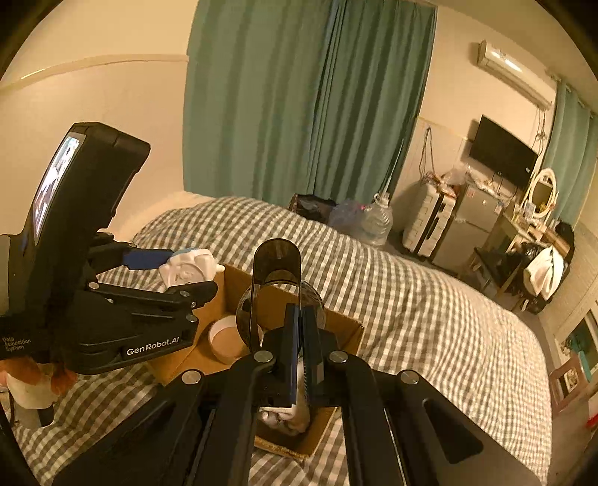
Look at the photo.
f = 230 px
### what depth is pixel (x=362, y=85) at
Somewhere near 1.683 meters.

### Kindly provide the distance between pixel (x=240, y=117) and pixel (x=349, y=289).
1.088 meters or so.

### What's the front-to-back distance from pixel (x=227, y=311) to pixel (x=421, y=245), relative to the camera?
It's 1.379 meters deeper.

### Which one is deeper in the image, pixel (x=223, y=293) or pixel (x=240, y=117)?
Pixel (x=240, y=117) sits farther back.

### distance from pixel (x=421, y=245) to pixel (x=170, y=266)?
Somewhere around 1.961 meters.

